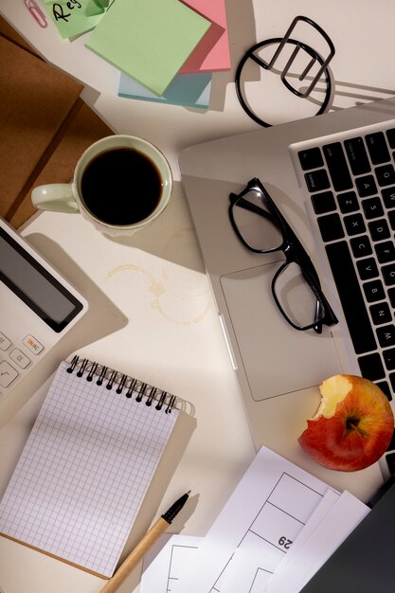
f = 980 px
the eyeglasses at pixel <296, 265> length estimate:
13.2 centimetres
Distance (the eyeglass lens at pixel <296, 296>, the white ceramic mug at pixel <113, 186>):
17.6 centimetres
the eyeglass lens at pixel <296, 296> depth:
81.0 centimetres
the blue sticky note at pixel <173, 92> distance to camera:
81.1 centimetres
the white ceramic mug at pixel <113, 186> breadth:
7.7 centimetres
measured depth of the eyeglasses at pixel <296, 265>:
80.8 centimetres
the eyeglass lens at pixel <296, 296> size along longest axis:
5.3 centimetres
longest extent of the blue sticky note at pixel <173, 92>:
7.6 centimetres
